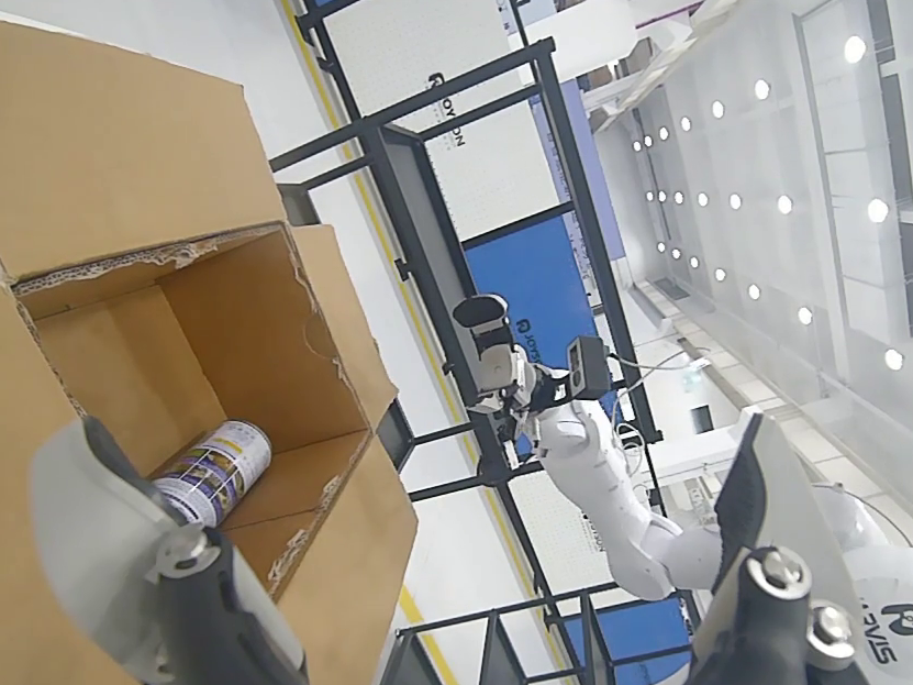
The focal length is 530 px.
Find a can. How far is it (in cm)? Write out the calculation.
Pixel: (220, 467)
Edge pixels: (194, 444), (244, 496)
Size in pixels = sqrt((244 - 194)^2 + (496 - 444)^2) = 72 px
True size: about 6.4 cm
Distance = focal length * true size / size in pixels = 530 * 6.4 / 72 = 47.1 cm
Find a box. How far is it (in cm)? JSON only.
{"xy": [160, 302], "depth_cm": 52.0}
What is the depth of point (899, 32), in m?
3.723
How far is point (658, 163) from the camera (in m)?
6.174
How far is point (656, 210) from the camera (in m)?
6.380
